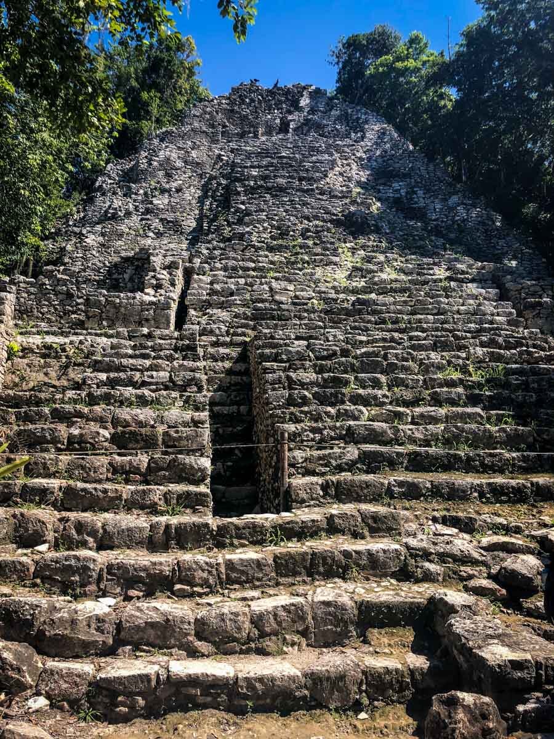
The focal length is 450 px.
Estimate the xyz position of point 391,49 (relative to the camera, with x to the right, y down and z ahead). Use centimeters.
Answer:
(737, -2052, 2884)

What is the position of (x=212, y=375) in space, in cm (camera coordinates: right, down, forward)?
(-89, 9, 624)

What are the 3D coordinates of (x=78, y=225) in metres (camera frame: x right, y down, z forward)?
(-6.30, -4.56, 14.27)

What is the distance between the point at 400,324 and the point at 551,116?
14.9 meters

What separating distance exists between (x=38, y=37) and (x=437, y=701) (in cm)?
727

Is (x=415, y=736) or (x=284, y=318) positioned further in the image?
(x=284, y=318)

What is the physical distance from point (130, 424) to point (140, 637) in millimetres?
2067

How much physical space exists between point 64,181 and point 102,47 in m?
7.03

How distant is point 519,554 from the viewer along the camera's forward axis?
11.7 feet

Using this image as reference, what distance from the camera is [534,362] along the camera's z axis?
235 inches

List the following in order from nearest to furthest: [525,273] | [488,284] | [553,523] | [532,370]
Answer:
[553,523] → [532,370] → [488,284] → [525,273]

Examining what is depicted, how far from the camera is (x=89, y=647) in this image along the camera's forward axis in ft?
9.22

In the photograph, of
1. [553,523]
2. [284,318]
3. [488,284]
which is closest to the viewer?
[553,523]

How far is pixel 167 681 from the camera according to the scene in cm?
265

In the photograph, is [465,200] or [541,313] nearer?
[541,313]

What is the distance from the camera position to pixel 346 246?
11.2 meters

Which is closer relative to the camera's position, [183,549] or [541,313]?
[183,549]

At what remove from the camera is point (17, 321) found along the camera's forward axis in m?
6.80

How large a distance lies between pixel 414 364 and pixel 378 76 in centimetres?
2715

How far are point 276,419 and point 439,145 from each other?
2243cm

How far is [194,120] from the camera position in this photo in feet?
64.2

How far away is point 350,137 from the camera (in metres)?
17.9

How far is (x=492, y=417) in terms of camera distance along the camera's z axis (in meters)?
4.98
